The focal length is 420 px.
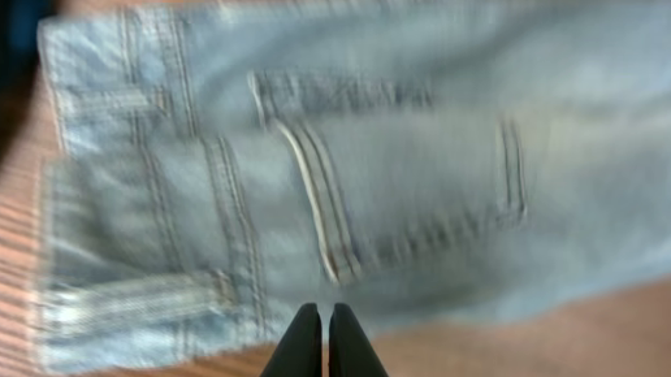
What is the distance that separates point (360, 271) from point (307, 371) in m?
0.18

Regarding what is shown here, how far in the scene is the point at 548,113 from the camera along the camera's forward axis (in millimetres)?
283

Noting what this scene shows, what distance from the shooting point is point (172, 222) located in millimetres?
211

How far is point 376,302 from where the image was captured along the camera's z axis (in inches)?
9.86

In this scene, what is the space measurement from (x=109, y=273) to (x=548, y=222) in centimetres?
25.9

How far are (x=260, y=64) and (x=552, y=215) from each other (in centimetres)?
20.7

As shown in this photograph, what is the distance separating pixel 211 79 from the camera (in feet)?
0.75

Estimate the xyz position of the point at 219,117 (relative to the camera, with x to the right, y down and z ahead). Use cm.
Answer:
(-6.4, -3.9, 22.9)

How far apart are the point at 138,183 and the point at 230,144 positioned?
0.162 ft

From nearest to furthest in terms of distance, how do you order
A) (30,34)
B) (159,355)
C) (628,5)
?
(30,34)
(159,355)
(628,5)

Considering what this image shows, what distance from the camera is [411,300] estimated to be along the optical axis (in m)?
0.26

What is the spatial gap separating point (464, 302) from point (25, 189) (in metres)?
0.26

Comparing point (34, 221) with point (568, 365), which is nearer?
point (34, 221)

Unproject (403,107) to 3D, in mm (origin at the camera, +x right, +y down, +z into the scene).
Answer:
(41, -49, 255)

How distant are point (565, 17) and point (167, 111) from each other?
26.5 cm

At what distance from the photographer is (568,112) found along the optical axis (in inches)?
11.32

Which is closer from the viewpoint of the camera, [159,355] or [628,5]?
[159,355]

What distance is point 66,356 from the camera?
21.6cm

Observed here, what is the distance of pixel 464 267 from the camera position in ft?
0.87

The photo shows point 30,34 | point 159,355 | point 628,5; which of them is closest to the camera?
point 30,34

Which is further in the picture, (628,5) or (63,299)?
(628,5)

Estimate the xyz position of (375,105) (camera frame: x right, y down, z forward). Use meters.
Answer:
(0.024, -0.049, 0.252)

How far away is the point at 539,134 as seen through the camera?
27.6 centimetres
